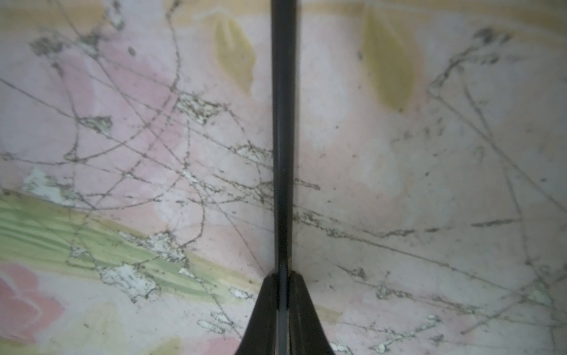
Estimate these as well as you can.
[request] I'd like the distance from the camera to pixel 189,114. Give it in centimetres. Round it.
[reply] approx. 7 cm
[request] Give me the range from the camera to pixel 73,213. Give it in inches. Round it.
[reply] approx. 3 in
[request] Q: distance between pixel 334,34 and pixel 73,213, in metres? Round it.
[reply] approx. 0.12 m
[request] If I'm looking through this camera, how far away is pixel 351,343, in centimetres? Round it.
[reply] approx. 11 cm
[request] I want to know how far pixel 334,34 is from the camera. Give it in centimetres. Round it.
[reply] approx. 6 cm
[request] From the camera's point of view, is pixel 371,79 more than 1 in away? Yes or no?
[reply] yes
